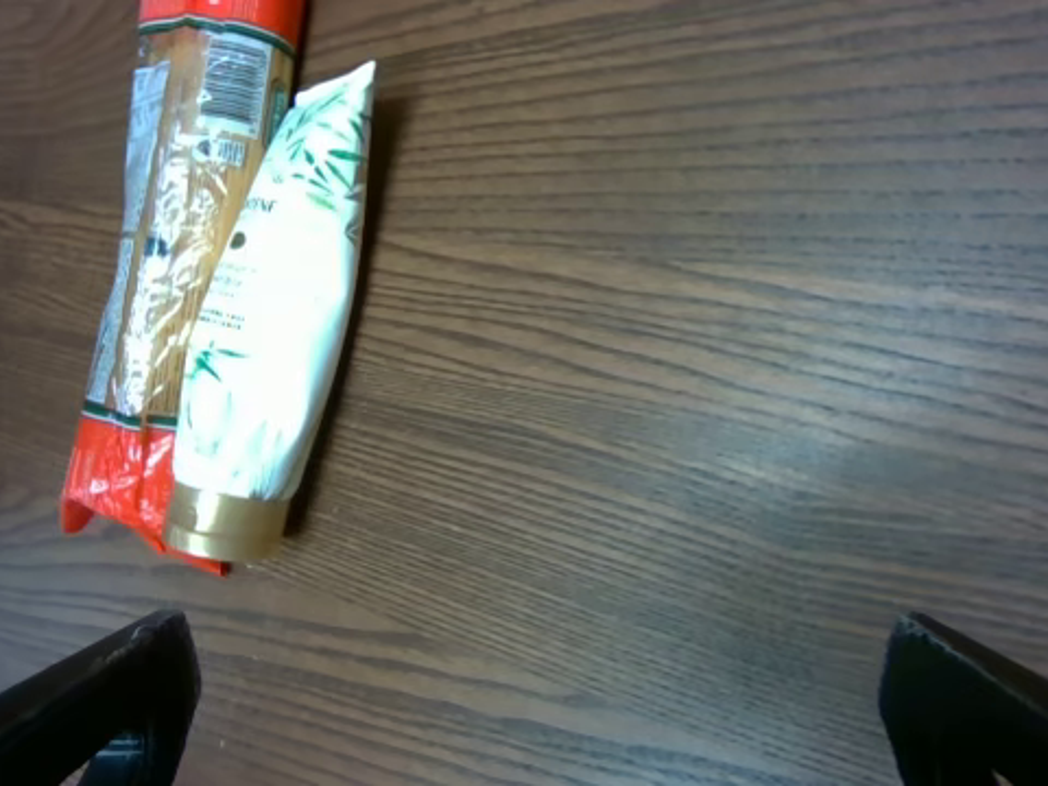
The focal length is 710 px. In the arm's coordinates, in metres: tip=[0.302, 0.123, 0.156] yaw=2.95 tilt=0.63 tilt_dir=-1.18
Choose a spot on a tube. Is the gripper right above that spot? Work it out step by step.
Tube: at (269, 306)
Where the gripper would land: (713, 527)
Gap right in the image ≈ -0.172 m
Gap up in the image ≈ 0.085 m
Image right, in the arm's axes = (cos(yaw), sin(yaw)) = (cos(2.95), sin(2.95)) = (-0.982, 0.190)
Image up, in the arm's axes = (-sin(yaw), cos(yaw)) = (-0.190, -0.982)
Move = gap right × image right + gap up × image up = -0.172 × (-0.982, 0.190) + 0.085 × (-0.190, -0.982) = (0.153, -0.116) m
New position = tip + move = (0.302, 0.123) + (0.153, -0.116) = (0.455, 0.007) m
Length of the move = √(0.153² + (-0.116)²) = 0.192 m
Lined up (within 0.02 m)? 0.192 ≥ 0.02, so no
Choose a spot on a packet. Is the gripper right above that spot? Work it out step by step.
Packet: at (171, 241)
Where the gripper would land: (713, 527)
Gap right in the image ≈ -0.228 m
Gap up in the image ≈ 0.119 m
Image right, in the arm's axes = (cos(yaw), sin(yaw)) = (cos(2.95), sin(2.95)) = (-0.982, 0.190)
Image up, in the arm's axes = (-sin(yaw), cos(yaw)) = (-0.190, -0.982)
Move = gap right × image right + gap up × image up = -0.228 × (-0.982, 0.190) + 0.119 × (-0.190, -0.982) = (0.201, -0.160) m
New position = tip + move = (0.302, 0.123) + (0.201, -0.160) = (0.503, -0.037) m
Length of the move = √(0.201² + (-0.160)²) = 0.257 m
Lined up (within 0.02 m)? 0.257 ≥ 0.02, so no
